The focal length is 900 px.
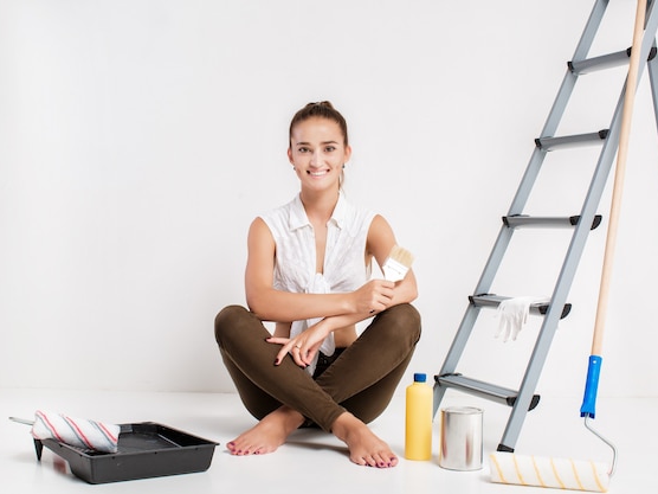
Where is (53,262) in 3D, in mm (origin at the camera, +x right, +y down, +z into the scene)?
(-1123, 63, 3693)

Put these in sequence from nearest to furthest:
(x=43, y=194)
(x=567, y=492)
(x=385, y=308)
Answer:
(x=567, y=492) < (x=385, y=308) < (x=43, y=194)

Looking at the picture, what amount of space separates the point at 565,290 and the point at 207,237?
1609mm

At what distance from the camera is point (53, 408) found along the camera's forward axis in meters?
3.27

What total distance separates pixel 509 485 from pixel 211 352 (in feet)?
5.90

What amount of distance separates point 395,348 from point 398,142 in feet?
4.36

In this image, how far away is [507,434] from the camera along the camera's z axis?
253cm

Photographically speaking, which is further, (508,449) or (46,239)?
(46,239)

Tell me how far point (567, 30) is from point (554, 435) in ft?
5.71

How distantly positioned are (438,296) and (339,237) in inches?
38.2

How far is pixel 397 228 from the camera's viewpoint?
3723 millimetres

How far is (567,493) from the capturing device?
2.14 metres

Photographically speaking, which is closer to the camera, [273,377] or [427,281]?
[273,377]

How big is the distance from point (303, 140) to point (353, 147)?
3.04 feet

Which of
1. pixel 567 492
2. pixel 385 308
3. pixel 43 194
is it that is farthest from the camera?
pixel 43 194

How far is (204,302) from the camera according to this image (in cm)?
372

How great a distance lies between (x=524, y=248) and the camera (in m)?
3.75

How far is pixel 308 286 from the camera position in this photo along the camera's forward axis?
2858 mm

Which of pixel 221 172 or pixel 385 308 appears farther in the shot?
pixel 221 172

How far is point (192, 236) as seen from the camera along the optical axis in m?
3.71

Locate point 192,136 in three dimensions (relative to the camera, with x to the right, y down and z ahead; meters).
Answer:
(-0.56, -0.45, 3.70)

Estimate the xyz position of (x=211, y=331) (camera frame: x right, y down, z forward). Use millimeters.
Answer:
(-487, 348, 3738)

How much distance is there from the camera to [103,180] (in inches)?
145
